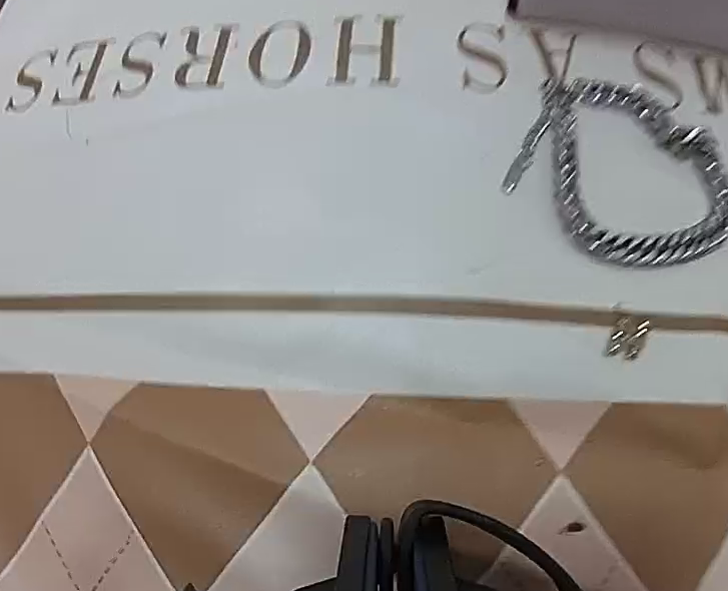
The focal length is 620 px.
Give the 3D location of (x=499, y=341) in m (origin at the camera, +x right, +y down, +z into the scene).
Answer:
(0.034, 0.011, 0.150)

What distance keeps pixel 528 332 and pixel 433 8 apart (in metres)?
0.12

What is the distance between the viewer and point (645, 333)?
14.9cm

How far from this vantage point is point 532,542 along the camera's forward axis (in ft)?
0.43

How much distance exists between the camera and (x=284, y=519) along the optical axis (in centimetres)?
13.8

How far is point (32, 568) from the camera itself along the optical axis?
5.37 inches

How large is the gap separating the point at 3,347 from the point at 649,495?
182mm

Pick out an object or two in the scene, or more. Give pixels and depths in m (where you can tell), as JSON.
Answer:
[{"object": "round table", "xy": [185, 214], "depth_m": 0.169}, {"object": "thick silver chain bracelet", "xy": [646, 194]}, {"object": "small gold charm", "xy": [628, 335], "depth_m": 0.149}]

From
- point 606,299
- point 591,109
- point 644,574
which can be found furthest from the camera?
point 591,109

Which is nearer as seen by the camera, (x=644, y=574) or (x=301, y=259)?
(x=644, y=574)

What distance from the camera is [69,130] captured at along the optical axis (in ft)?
0.61

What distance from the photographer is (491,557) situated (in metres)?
0.13

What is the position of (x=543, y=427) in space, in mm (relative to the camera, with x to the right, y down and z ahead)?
(43, 31, 142)

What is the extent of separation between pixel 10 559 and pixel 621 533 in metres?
0.16

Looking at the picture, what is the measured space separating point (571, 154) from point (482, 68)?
0.04 m

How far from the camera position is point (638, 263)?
15.5cm

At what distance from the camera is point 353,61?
0.18m

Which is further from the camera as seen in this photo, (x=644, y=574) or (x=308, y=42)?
(x=308, y=42)
